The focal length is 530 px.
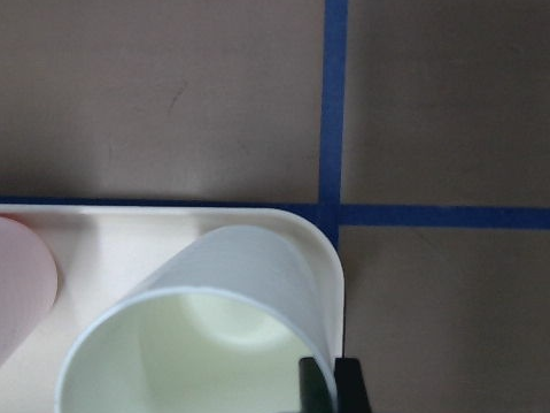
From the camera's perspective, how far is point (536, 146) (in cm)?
23.1

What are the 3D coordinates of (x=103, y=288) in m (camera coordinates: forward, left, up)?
(0.252, 0.080, -0.038)

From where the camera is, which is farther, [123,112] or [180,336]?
[123,112]

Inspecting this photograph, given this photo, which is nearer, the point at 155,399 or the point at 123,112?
the point at 155,399

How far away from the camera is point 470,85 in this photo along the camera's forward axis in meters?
0.23

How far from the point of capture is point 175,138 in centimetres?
24.1

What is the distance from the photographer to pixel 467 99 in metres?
0.23

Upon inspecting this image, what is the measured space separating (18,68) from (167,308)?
12.8 cm

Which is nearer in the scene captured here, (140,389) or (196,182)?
(140,389)

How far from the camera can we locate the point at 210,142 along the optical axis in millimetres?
240

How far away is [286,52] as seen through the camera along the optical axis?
0.761 ft

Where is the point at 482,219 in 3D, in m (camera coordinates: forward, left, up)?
(0.237, -0.094, -0.006)

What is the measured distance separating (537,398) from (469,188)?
0.11 m

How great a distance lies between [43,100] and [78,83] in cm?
1.8

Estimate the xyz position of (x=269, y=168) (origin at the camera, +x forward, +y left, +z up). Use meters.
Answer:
(0.240, 0.003, 0.017)

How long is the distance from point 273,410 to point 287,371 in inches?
0.62

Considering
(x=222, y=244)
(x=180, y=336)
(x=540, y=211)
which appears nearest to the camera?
(x=222, y=244)

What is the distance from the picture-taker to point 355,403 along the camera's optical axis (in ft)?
0.42

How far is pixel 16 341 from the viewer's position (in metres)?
0.21

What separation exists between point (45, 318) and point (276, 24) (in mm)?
172

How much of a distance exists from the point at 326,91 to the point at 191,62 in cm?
6.1

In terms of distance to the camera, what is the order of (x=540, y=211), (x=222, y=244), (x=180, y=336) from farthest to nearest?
(x=540, y=211)
(x=180, y=336)
(x=222, y=244)

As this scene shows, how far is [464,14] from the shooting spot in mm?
225
